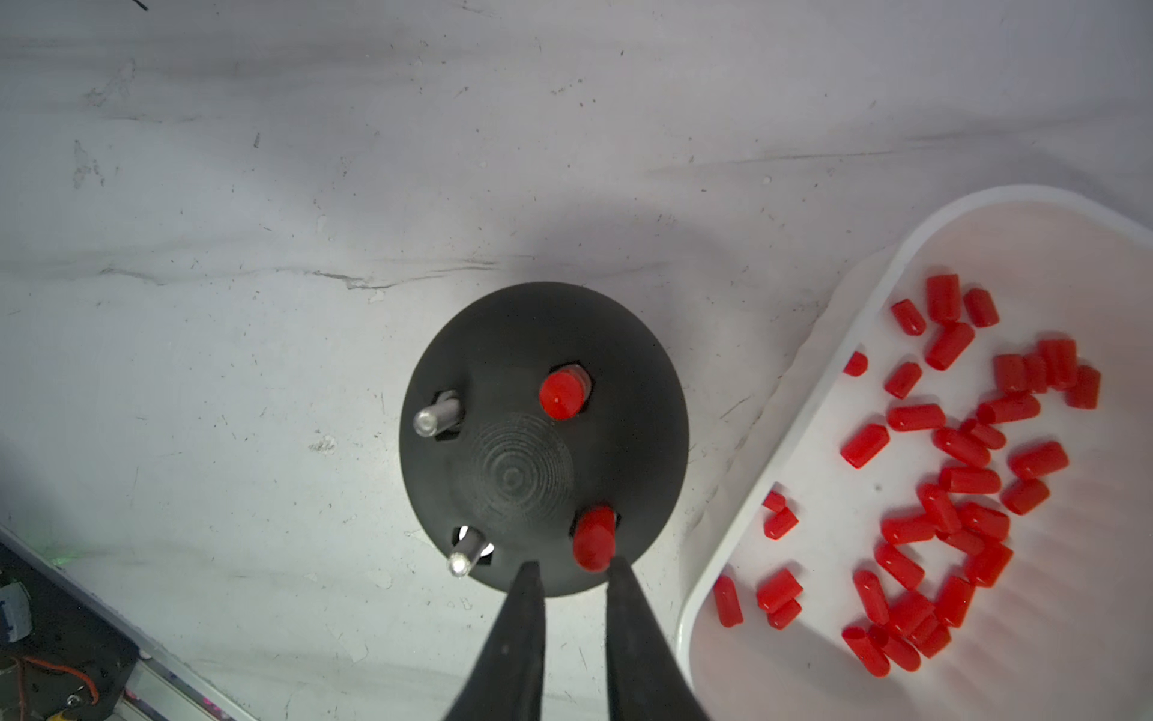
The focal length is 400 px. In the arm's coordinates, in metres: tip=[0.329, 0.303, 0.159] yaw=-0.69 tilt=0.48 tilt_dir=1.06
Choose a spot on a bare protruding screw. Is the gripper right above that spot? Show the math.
Bare protruding screw: at (438, 416)
Where the gripper would land: (576, 556)
Offset right in the picture ~ -0.040 m
Offset up in the picture ~ 0.033 m
Picture right, in the arm's axes = (cos(yaw), sin(yaw)) = (cos(-0.69), sin(-0.69)) = (0.771, -0.637)
Picture up, in the arm's axes = (-sin(yaw), cos(yaw)) = (0.637, 0.771)
Move = offset right * picture right + offset up * picture up = -0.040 * (0.771, -0.637) + 0.033 * (0.637, 0.771) = (-0.010, 0.051) m
Target = tip + move = (0.329, 0.303) + (-0.010, 0.051) = (0.319, 0.354) m
Length of the move = sqrt((-0.010)**2 + 0.051**2) = 0.052 m
Lined up (within 0.02 m)? 0.052 >= 0.02, so no
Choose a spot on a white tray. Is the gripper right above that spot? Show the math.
White tray: at (1015, 679)
Where the gripper would land: (576, 556)
Offset right in the picture ~ 0.195 m
Offset up in the picture ~ -0.088 m
Picture right, in the arm's axes = (cos(yaw), sin(yaw)) = (cos(-0.69), sin(-0.69)) = (0.771, -0.637)
Picture up, in the arm's axes = (-sin(yaw), cos(yaw)) = (0.637, 0.771)
Move = offset right * picture right + offset up * picture up = 0.195 * (0.771, -0.637) + (-0.088) * (0.637, 0.771) = (0.094, -0.192) m
Target = tip + move = (0.329, 0.303) + (0.094, -0.192) = (0.423, 0.111) m
Length of the move = sqrt(0.094**2 + (-0.192)**2) = 0.214 m
Lined up (within 0.02 m)? 0.214 >= 0.02, so no
